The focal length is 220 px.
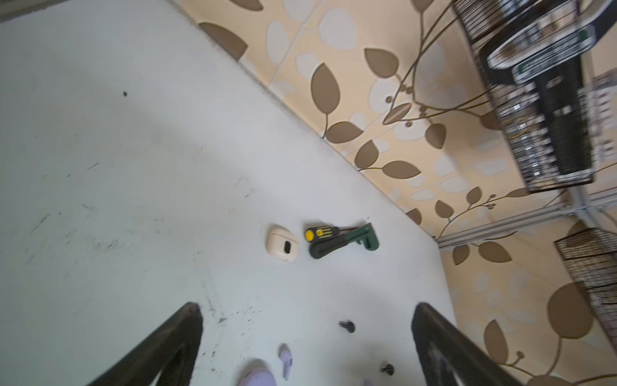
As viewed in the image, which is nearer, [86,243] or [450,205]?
[86,243]

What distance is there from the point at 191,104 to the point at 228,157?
10.0 centimetres

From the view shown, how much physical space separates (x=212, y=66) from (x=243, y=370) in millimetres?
470

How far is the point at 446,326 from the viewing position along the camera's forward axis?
0.252 ft

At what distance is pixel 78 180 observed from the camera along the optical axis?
0.742 feet

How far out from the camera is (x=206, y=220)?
0.979ft

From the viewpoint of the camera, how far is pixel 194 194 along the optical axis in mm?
302

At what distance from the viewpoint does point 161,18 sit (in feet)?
1.254

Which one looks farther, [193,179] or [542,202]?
[542,202]

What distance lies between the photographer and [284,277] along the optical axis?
346 mm

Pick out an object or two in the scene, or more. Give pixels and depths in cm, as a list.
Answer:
- black earbud [347,326]: 38.5 cm
- lilac earbud [285,361]: 29.3 cm
- cream case [283,246]: 33.9 cm

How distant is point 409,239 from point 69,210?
763 millimetres

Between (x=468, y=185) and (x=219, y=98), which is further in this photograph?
(x=468, y=185)

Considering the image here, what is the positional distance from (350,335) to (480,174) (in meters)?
0.582

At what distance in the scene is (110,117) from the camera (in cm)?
26.8

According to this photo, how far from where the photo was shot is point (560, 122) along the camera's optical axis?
340 millimetres

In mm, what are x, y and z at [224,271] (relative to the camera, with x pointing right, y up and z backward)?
(-112, -98, -289)

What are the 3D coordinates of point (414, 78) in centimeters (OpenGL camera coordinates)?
(23.5, 23.6, -47.9)
